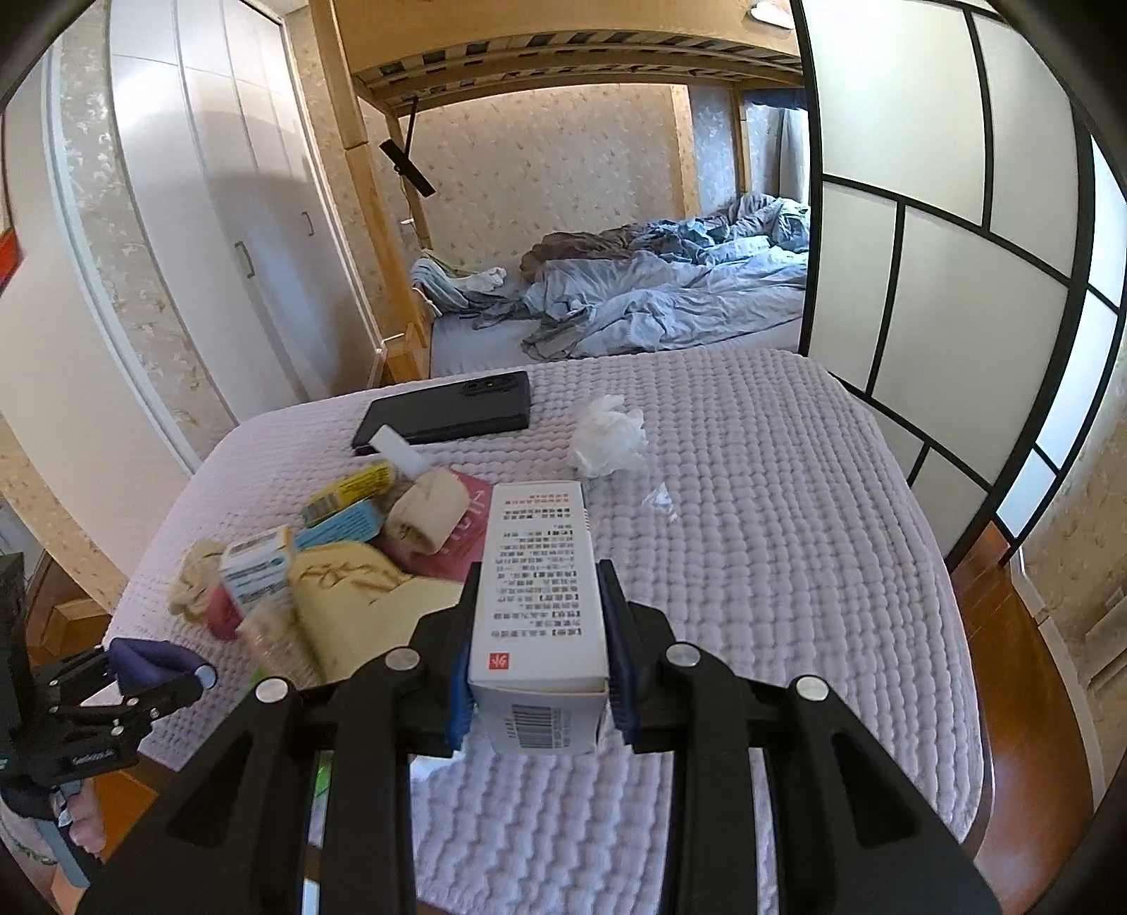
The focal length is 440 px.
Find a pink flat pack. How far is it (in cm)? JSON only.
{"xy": [462, 528], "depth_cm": 25.6}
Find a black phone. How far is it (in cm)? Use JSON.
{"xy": [448, 416], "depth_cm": 36.0}
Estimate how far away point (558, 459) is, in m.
0.316
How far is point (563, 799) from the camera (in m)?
0.154
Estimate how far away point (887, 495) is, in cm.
23.1
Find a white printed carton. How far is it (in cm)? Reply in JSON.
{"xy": [539, 599], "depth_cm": 9.7}
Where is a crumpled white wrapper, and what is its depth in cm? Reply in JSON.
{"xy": [608, 437], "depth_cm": 27.2}
